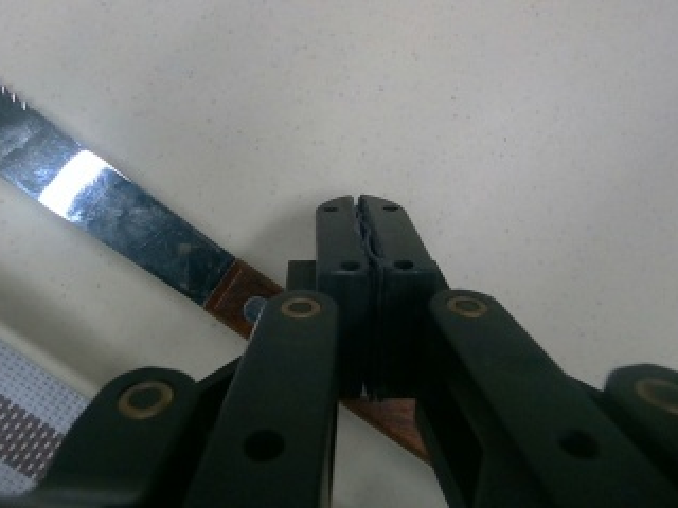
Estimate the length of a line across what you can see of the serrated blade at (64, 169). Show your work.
Real span: about 1.5 cm
Edges: (41, 202), (82, 145)
Span in pixels = sqrt((82 - 41)^2 + (202 - 145)^2) = 70 px
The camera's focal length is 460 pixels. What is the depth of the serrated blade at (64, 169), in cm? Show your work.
Depth = focal length * real span / span in pixels = 460 * 1.5 / 70 = 9.9 cm
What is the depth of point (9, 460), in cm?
9.9
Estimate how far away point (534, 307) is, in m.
0.117
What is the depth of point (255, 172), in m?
0.106
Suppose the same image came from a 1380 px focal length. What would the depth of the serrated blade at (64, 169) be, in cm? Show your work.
Depth = focal length * real span / span in pixels = 1380 * 1.5 / 70 = 29.6 cm
